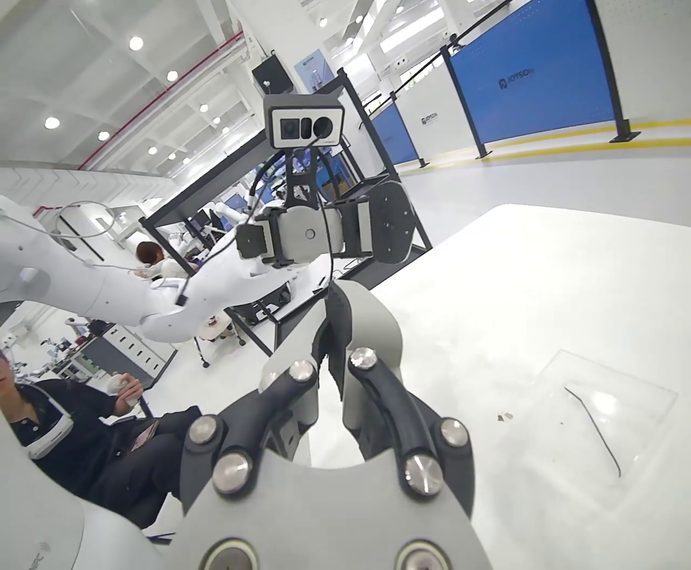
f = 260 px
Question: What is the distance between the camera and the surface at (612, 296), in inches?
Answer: About 11.7 in

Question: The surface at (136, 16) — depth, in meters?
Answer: About 2.261 m

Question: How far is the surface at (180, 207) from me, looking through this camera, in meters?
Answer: About 0.838 m

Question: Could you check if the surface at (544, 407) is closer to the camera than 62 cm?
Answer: Yes

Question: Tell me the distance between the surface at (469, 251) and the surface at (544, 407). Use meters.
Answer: About 0.339 m

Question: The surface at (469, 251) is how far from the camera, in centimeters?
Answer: About 53.6 cm

